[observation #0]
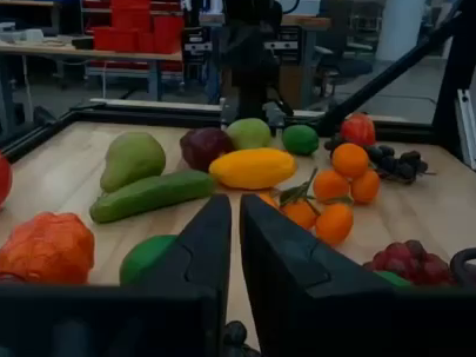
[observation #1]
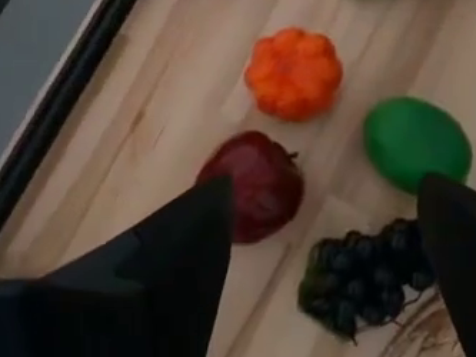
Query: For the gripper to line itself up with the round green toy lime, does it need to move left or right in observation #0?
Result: Left.
